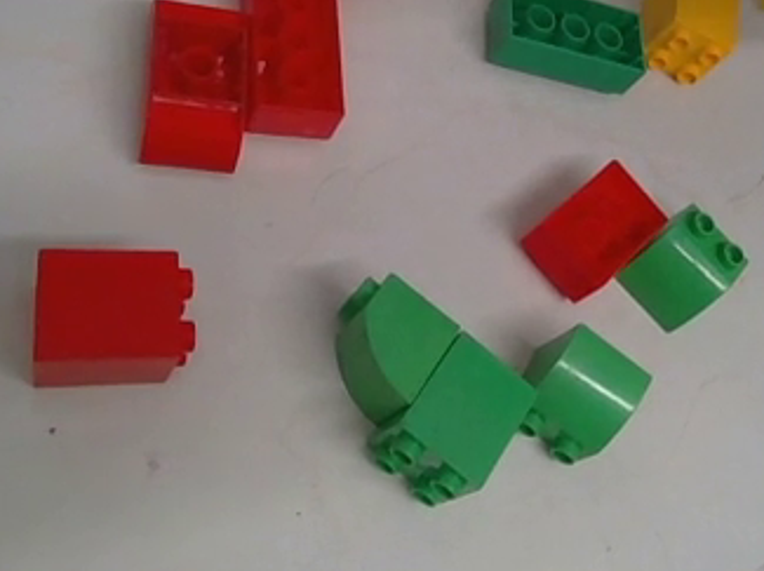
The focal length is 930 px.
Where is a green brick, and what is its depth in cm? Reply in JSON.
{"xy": [692, 264], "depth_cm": 34.5}
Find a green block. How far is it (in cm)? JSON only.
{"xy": [551, 34], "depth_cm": 38.0}
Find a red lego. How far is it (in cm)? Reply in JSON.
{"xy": [111, 327], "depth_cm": 25.3}
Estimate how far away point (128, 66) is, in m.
0.321
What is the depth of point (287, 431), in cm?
29.0
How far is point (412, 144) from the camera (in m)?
0.352
